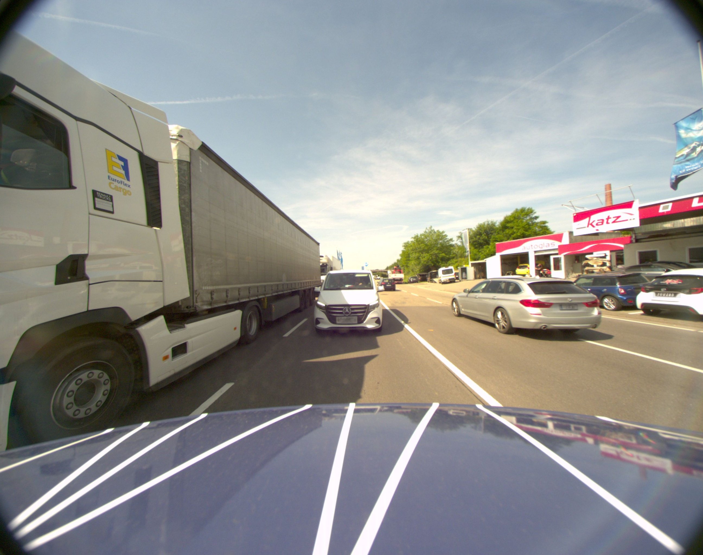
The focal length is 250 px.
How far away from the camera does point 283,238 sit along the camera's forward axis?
8899 millimetres

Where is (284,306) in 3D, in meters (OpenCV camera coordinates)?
(-2.47, 0.93, 8.93)

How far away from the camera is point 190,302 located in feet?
12.8

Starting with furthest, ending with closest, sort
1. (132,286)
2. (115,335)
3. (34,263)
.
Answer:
(132,286) → (115,335) → (34,263)

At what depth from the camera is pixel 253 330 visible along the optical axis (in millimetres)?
6379

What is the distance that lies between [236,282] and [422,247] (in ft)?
184

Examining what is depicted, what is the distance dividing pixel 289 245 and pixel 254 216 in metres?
3.17

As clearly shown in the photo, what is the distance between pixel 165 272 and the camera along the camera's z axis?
3.40 metres

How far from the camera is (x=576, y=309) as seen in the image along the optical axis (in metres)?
4.48

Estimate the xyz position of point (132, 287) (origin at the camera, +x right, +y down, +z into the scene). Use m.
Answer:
(-2.59, 0.08, 2.90)

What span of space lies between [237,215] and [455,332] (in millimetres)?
6557

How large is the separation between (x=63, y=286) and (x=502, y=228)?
5111 cm

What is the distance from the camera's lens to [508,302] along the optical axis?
6.17 m

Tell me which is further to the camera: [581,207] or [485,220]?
[485,220]

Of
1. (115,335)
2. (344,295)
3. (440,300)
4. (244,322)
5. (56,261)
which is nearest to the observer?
(56,261)

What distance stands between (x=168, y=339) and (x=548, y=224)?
1984 inches

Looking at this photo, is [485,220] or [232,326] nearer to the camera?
[232,326]

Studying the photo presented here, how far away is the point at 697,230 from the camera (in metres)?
17.0

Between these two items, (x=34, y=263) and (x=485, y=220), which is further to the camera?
(x=485, y=220)

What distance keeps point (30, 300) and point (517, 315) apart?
7495 mm

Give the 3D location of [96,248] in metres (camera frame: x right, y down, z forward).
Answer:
(-2.62, -0.32, 2.52)

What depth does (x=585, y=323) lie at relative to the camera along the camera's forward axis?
14.2 feet

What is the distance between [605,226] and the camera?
1532cm
